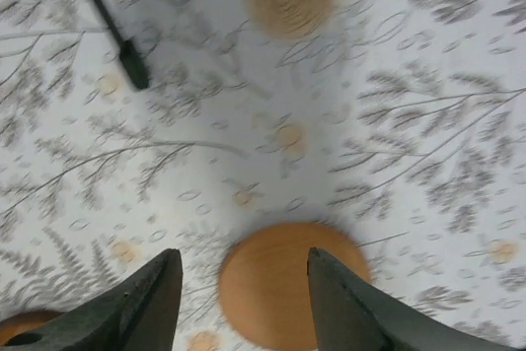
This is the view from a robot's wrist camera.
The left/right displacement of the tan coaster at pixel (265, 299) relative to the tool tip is 12 millimeters to the right.
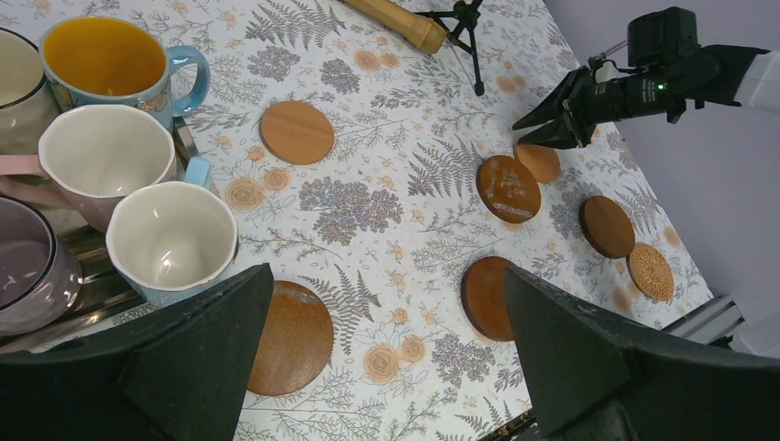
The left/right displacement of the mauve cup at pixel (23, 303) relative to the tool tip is 248 millimeters to the left.
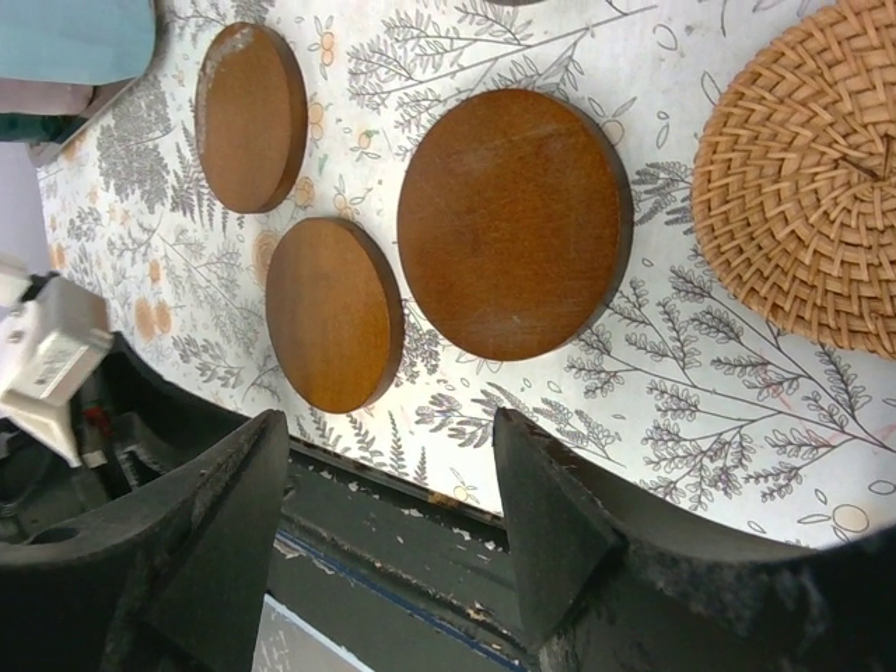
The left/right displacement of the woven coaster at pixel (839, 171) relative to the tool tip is 125 millimeters to the right.
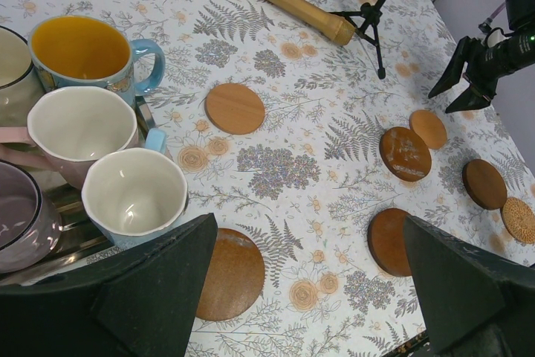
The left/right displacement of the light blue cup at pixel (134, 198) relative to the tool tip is 180 millimeters to the left.
